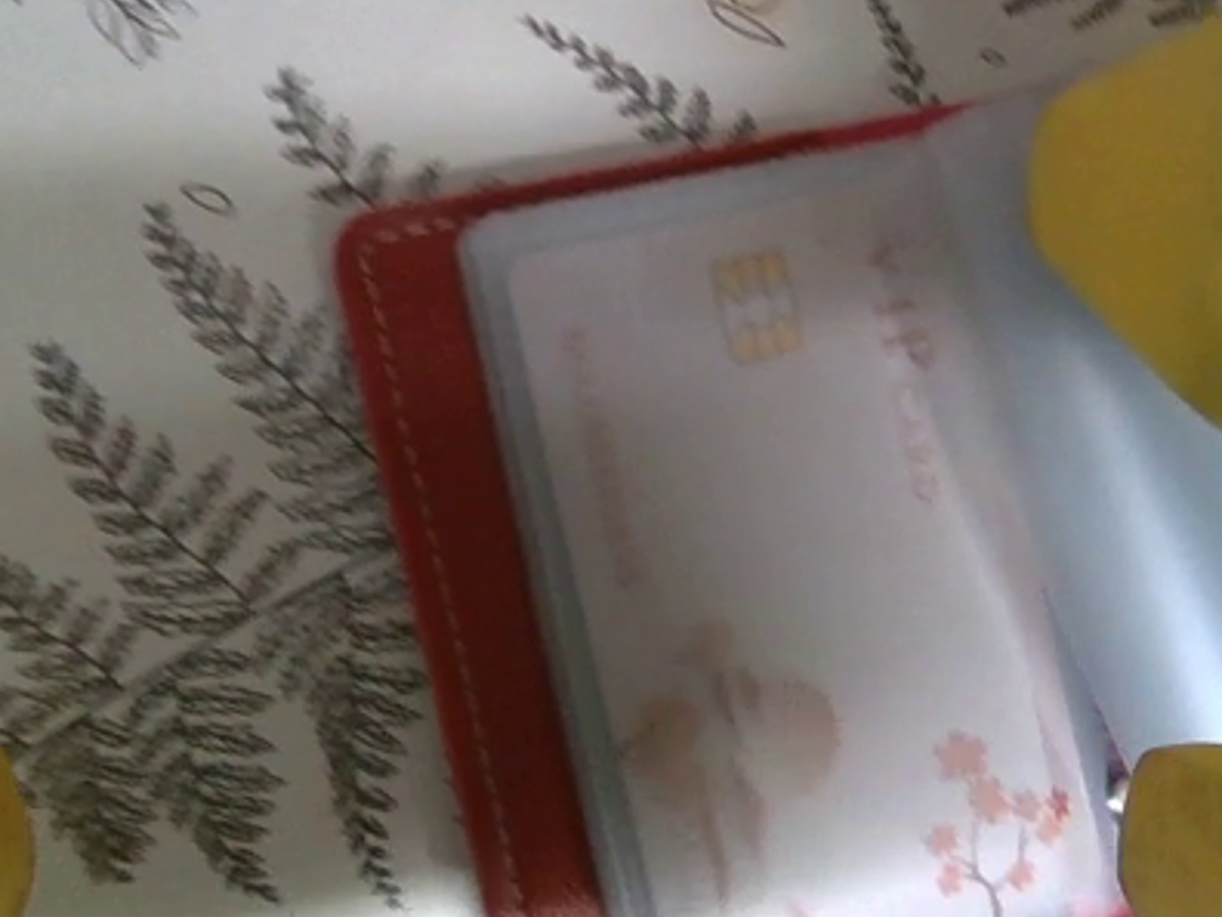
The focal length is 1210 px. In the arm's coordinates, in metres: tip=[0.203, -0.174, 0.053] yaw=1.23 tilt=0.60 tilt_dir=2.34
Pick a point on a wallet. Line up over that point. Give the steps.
Wallet: at (822, 560)
Spot straight below the gripper: (529, 712)
Gap right in the picture ≈ 0.032 m
Gap up in the picture ≈ 0.014 m
Picture right, in the arm's axes = (cos(yaw), sin(yaw)) = (cos(1.23), sin(1.23)) = (0.334, 0.942)
Picture up, in the arm's axes = (-sin(yaw), cos(yaw)) = (-0.942, 0.334)
Move = gap right × picture right + gap up × picture up = 0.032 × (0.334, 0.942) + 0.014 × (-0.942, 0.334) = (-0.002, 0.035) m
Goal = tip + move = (0.203, -0.174) + (-0.002, 0.035) = (0.201, -0.139) m
Distance to move = √((-0.002)² + 0.035²) = 0.035 m
Lined up already (within 0.02 m)? 0.035 ≥ 0.02, so no
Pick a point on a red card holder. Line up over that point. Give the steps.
Red card holder: at (424, 390)
Spot straight below the gripper: (529, 712)
Gap right in the picture ≈ -0.010 m
Gap up in the picture ≈ 0.032 m
Picture right, in the arm's axes = (cos(yaw), sin(yaw)) = (cos(1.23), sin(1.23)) = (0.334, 0.942)
Picture up, in the arm's axes = (-sin(yaw), cos(yaw)) = (-0.942, 0.334)
Move = gap right × picture right + gap up × picture up = -0.010 × (0.334, 0.942) + 0.032 × (-0.942, 0.334) = (-0.033, 0.001) m
Goal = tip + move = (0.203, -0.174) + (-0.033, 0.001) = (0.170, -0.173) m
Distance to move = √((-0.033)² + 0.001²) = 0.033 m
Lined up already (within 0.02 m)? 0.033 ≥ 0.02, so no
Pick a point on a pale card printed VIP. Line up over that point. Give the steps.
Pale card printed VIP: at (810, 646)
Spot straight below the gripper: (529, 712)
Gap right in the picture ≈ 0.031 m
Gap up in the picture ≈ 0.005 m
Picture right, in the arm's axes = (cos(yaw), sin(yaw)) = (cos(1.23), sin(1.23)) = (0.334, 0.942)
Picture up, in the arm's axes = (-sin(yaw), cos(yaw)) = (-0.942, 0.334)
Move = gap right × picture right + gap up × picture up = 0.031 × (0.334, 0.942) + 0.005 × (-0.942, 0.334) = (0.006, 0.031) m
Goal = tip + move = (0.203, -0.174) + (0.006, 0.031) = (0.209, -0.143) m
Distance to move = √(0.006² + 0.031²) = 0.032 m
Lined up already (within 0.02 m)? 0.032 ≥ 0.02, so no
